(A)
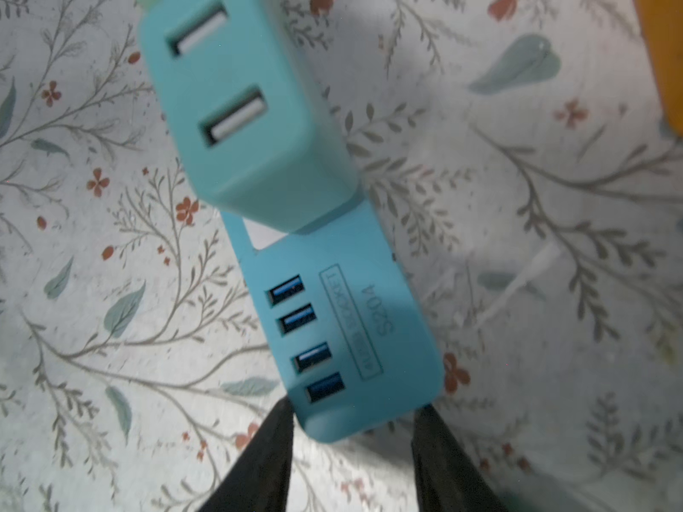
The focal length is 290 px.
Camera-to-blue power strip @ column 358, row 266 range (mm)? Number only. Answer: 90
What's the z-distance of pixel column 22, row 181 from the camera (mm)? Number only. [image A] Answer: 171
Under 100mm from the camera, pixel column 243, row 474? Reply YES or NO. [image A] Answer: YES
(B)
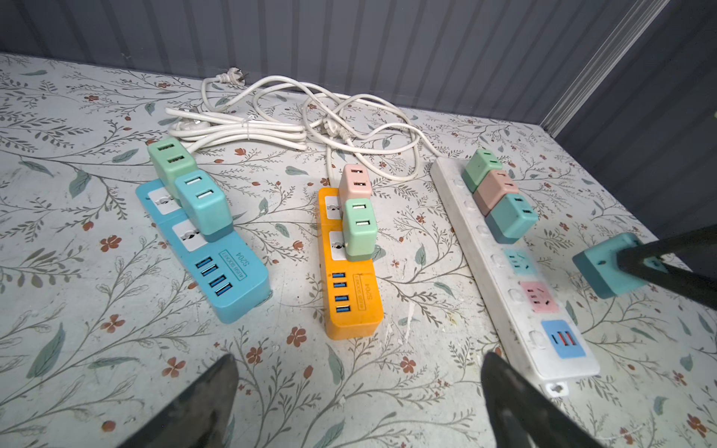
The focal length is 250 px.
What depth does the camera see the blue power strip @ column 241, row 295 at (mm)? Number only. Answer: 208
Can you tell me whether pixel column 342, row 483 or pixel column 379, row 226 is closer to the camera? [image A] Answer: pixel column 379, row 226
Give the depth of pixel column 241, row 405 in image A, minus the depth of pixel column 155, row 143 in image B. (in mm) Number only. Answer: -94
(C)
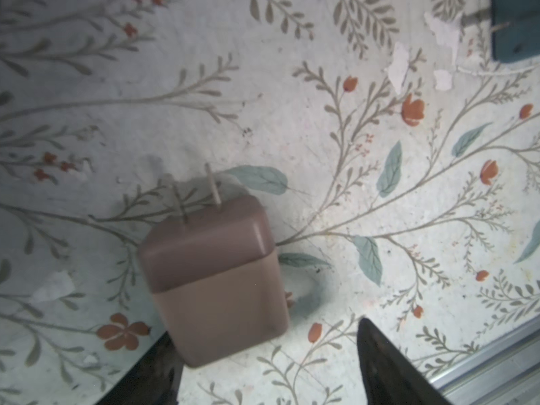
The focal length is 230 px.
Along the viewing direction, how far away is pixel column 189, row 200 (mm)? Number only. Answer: 90
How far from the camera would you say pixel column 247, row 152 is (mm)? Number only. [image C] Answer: 90
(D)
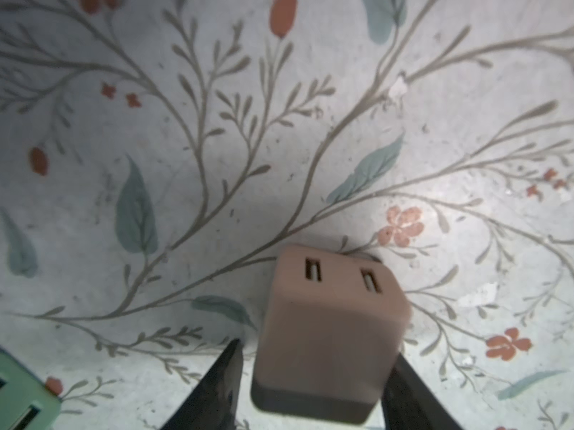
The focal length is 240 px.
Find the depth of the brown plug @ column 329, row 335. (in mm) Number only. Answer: 65
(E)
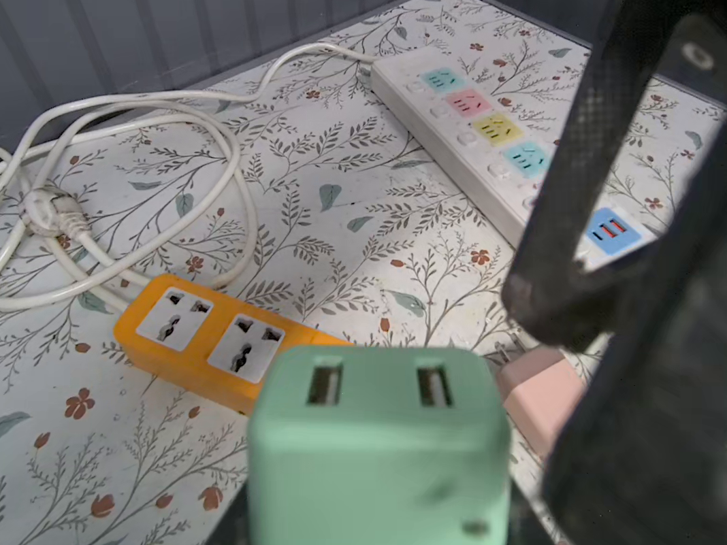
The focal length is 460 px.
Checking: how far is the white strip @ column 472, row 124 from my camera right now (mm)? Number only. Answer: 393
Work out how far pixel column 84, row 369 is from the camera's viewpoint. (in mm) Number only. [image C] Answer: 96
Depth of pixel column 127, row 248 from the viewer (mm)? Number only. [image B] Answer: 241
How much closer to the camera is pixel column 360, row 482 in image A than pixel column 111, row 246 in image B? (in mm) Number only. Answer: 123
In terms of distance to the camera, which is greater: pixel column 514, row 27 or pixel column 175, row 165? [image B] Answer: pixel column 514, row 27
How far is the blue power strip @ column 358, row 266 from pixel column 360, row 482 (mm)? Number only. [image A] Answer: 86
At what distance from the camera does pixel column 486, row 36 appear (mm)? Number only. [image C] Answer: 100
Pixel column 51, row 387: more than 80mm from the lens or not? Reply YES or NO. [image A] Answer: YES
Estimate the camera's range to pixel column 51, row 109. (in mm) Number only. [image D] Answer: 75
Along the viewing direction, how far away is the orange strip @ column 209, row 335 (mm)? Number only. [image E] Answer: 278
